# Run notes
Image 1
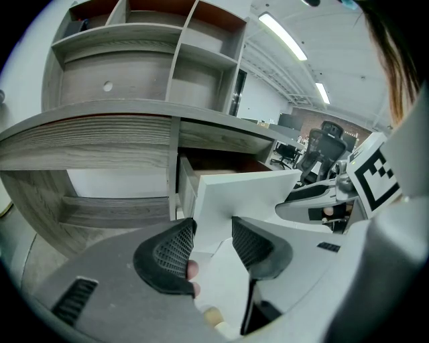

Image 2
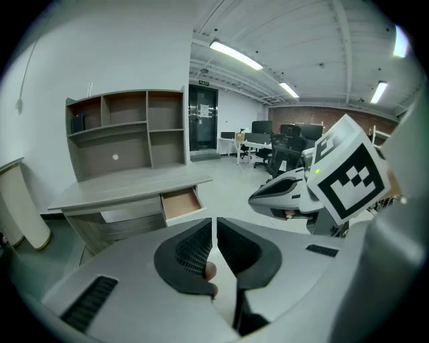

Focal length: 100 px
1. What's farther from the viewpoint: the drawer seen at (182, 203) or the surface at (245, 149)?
the surface at (245, 149)
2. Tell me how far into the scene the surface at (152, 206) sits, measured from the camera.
732 millimeters
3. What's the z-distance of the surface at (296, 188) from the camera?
121 millimeters
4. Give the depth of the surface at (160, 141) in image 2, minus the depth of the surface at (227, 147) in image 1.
556 millimeters
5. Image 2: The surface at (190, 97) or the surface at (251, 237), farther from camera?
the surface at (190, 97)
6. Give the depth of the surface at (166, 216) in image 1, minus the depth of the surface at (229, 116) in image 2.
-3467 millimeters
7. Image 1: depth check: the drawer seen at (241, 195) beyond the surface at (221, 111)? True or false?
false
